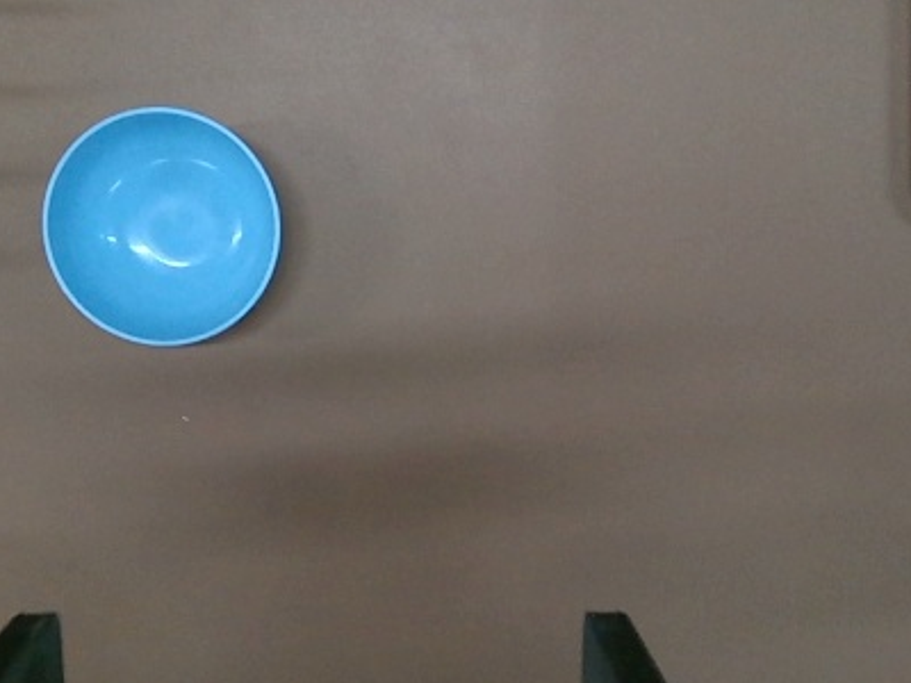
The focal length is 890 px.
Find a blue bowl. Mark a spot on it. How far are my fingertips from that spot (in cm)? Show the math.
Where the fingertips would meet: at (325, 632), depth ~ 16.4 cm
Blue bowl: at (162, 226), depth ~ 53.2 cm
Ahead = object depth - fingertip depth = 53.2 - 16.4 = 36.8 cm
Right of the fingertips ~ -12.1 cm
Down from the fingertips ~ -10.6 cm
Straight-line distance = sqrt(ahead**2 + right**2 + down**2) = sqrt(36.8**2 + (-12.1)**2 + (-10.6)**2) = 40.2 cm
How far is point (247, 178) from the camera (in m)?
0.512
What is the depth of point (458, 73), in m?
0.533
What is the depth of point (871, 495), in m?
0.568
